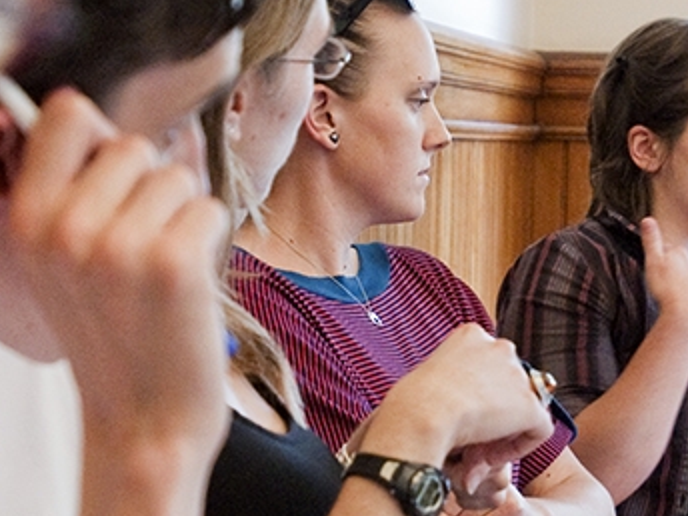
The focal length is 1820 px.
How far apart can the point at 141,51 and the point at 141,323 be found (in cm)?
11

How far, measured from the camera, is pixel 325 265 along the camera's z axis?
190 cm

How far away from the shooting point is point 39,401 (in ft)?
3.75

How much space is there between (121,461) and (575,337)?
1.68 m

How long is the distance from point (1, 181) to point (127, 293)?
56mm

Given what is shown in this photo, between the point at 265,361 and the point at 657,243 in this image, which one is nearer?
the point at 265,361

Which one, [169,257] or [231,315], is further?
[231,315]

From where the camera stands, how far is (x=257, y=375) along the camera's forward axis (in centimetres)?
149

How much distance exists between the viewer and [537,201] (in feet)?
14.7

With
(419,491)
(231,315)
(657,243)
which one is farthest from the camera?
(657,243)

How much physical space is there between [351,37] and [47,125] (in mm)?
1433

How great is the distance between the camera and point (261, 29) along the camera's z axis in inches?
46.2

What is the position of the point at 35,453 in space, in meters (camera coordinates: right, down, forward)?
(-0.18, 0.12, 1.12)

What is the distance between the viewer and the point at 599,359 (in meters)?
2.28

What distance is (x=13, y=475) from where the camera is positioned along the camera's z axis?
1.08 meters

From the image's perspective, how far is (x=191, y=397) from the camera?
634 millimetres

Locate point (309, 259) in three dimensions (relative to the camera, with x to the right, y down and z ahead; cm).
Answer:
(-4, 0, 190)

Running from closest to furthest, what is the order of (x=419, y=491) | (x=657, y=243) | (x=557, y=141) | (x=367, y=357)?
(x=419, y=491) → (x=367, y=357) → (x=657, y=243) → (x=557, y=141)

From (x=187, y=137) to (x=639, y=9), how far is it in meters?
3.86

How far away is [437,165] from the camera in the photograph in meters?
3.46

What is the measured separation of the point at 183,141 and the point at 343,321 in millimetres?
1086

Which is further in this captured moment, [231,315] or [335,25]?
[335,25]

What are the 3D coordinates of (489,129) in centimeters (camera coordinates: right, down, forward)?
(31, -28, 391)
